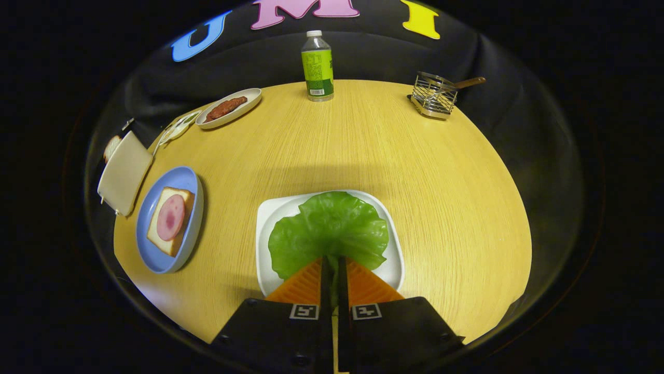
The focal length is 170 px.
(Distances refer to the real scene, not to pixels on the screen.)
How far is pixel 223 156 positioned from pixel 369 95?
35.7cm

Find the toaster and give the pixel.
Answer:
(124, 174)

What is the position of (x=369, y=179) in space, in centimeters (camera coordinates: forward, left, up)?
(20.2, -3.9, 2.0)

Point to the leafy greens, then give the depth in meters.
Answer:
[329,231], 0.155 meters

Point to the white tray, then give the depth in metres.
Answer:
[267, 217], 0.171 metres

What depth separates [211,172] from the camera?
0.729ft

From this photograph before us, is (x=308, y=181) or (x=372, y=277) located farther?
(x=308, y=181)

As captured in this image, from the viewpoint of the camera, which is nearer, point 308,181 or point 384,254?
point 384,254

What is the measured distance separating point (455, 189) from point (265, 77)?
0.67 m

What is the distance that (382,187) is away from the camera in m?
0.20

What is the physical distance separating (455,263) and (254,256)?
8.55 inches

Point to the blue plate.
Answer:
(151,254)

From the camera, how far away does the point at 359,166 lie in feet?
0.70

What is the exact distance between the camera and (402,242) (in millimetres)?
157

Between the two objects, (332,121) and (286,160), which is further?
(332,121)

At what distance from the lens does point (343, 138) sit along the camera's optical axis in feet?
0.81

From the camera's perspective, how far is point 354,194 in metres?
0.18

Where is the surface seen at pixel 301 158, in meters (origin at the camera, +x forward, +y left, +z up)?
(0.226, 0.048, 0.056)

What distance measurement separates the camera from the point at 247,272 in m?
0.14

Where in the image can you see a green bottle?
(317, 65)

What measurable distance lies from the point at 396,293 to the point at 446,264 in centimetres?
10.1

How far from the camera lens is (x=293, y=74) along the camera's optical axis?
43.3cm
